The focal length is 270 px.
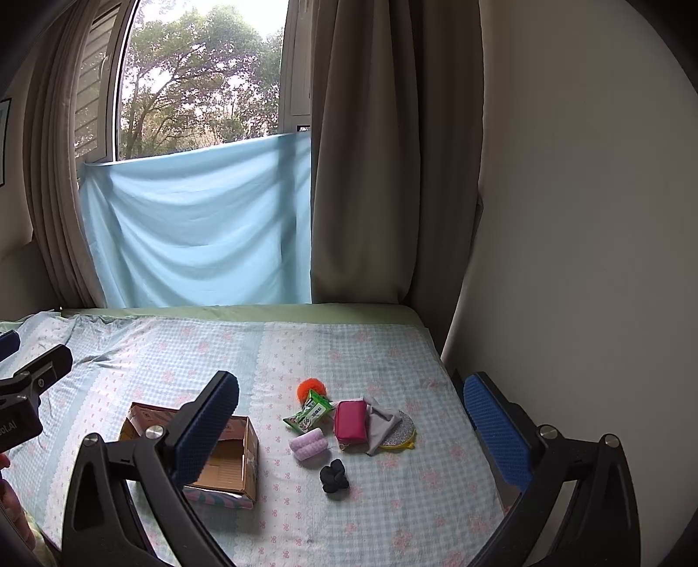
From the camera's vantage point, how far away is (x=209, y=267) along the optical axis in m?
1.102

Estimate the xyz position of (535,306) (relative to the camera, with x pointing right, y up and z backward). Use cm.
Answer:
(47.1, -1.9, -55.6)

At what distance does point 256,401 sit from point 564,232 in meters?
0.847

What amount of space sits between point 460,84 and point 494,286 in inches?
26.35

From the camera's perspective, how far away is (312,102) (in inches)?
25.77

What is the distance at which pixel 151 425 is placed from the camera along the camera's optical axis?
47.6 cm

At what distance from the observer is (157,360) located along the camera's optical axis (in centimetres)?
69.2

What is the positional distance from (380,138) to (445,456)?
0.848 m

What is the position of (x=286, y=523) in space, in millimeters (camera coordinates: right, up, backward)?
(-120, -432, -370)

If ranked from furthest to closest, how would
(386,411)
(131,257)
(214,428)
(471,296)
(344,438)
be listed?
(131,257) → (471,296) → (386,411) → (344,438) → (214,428)

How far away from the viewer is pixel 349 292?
1.009 meters

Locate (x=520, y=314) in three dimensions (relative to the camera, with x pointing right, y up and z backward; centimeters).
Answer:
(46.3, -4.1, -61.6)

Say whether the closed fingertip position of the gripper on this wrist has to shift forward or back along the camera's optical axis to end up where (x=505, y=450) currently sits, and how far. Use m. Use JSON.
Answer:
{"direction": "back", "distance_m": 0.056}

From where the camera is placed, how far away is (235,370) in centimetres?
70.1

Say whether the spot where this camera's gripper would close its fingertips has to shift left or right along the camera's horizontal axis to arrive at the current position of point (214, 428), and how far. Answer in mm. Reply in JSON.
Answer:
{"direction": "left", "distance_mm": 53}

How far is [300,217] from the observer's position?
1.050 meters

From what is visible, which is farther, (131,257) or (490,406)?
(131,257)

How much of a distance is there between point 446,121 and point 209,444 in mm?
933

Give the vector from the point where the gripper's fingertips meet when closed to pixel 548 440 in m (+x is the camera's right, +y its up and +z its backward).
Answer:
(0.064, -0.009, 0.069)

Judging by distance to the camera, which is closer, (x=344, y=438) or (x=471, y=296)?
(x=344, y=438)

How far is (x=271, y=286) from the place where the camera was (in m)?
1.199

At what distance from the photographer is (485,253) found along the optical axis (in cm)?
78.1

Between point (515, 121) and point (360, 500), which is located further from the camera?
point (515, 121)

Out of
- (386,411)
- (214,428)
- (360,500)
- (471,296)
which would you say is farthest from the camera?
(471,296)

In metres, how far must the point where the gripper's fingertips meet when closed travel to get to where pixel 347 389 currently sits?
0.580

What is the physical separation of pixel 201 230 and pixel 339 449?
3.296 feet

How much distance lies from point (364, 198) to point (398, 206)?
11.0cm
